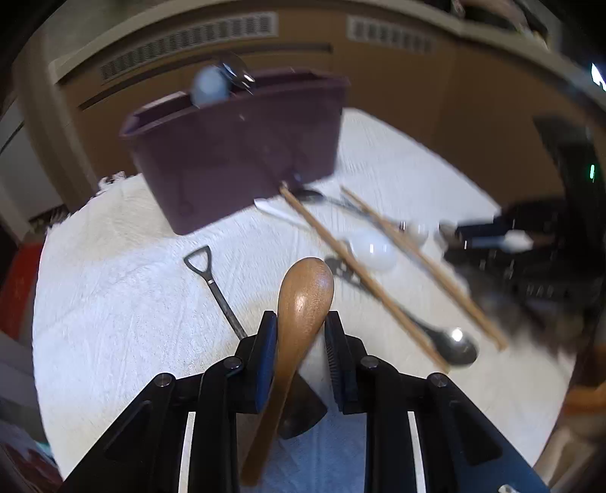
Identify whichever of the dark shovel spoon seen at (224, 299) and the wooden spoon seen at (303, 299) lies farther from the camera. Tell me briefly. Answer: I'd go with the dark shovel spoon.
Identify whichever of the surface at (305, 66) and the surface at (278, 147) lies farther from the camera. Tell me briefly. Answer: I'd go with the surface at (305, 66).
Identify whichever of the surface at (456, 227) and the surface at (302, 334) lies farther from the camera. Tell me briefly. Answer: I'd go with the surface at (456, 227).
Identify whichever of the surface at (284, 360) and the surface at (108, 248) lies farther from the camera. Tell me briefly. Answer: I'd go with the surface at (108, 248).
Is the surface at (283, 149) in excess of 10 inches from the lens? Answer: no
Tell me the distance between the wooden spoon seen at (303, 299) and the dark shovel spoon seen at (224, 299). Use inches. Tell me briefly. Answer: It's about 2.7 inches.
